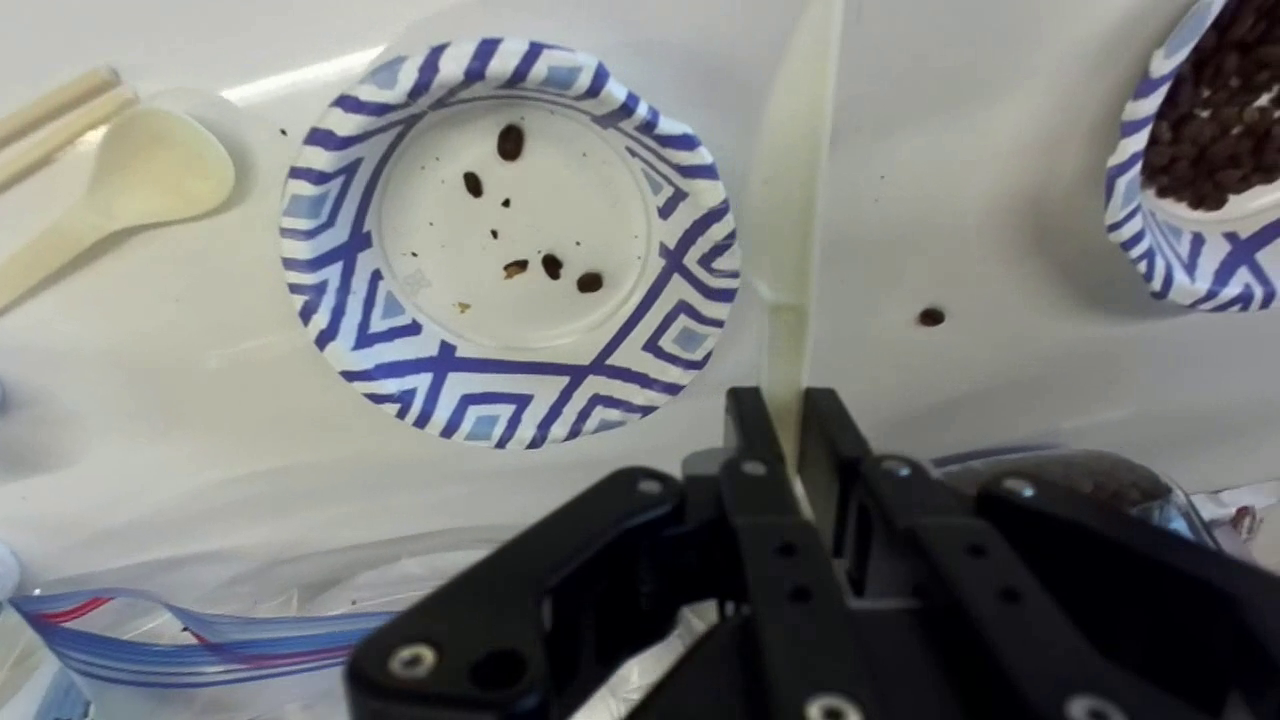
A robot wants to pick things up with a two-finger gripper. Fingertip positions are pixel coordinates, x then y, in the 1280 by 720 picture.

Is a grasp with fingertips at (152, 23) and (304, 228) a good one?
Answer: No

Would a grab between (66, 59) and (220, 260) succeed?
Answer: Yes

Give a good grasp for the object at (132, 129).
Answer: [[66, 65], [211, 256]]

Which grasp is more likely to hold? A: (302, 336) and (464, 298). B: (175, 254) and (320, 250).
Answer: A

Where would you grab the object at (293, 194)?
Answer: [[269, 201], [412, 224]]

